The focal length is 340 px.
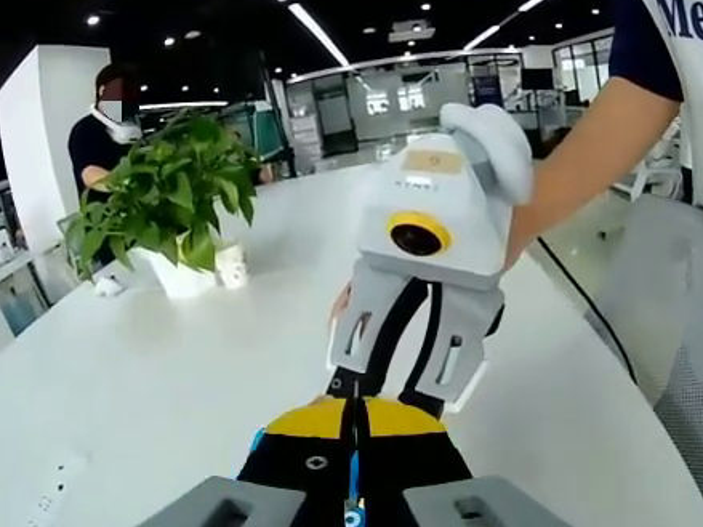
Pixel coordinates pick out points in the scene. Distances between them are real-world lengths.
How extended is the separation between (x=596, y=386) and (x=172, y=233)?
0.604 m

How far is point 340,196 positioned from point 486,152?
1012 millimetres

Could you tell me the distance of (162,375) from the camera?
390 millimetres

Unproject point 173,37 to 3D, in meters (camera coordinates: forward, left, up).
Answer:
(2.993, 2.160, 2.691)

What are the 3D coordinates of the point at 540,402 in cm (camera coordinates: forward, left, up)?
(25.5, -17.1, -12.9)

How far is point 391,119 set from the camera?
4.906 m

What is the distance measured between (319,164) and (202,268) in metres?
4.833

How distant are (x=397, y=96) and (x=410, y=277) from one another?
17.400 feet

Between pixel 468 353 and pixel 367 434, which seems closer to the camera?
pixel 367 434

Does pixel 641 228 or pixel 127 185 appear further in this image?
pixel 127 185

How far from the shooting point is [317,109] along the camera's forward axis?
4.878m

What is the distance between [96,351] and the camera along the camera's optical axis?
0.460 m

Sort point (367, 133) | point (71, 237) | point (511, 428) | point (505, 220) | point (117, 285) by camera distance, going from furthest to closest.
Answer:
point (367, 133) → point (117, 285) → point (71, 237) → point (511, 428) → point (505, 220)

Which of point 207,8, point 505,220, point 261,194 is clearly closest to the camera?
point 505,220

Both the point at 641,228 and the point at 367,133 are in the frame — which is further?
the point at 367,133

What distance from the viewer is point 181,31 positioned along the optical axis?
2.931 metres

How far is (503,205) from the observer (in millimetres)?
151

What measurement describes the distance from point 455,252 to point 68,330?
31.44 inches

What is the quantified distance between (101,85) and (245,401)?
1.411 metres

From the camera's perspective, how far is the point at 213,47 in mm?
1314

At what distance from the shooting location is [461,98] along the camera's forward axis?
4.765m

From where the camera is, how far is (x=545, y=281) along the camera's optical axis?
1.411 ft

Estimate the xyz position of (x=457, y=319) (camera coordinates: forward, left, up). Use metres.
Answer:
(0.168, -0.055, -0.029)
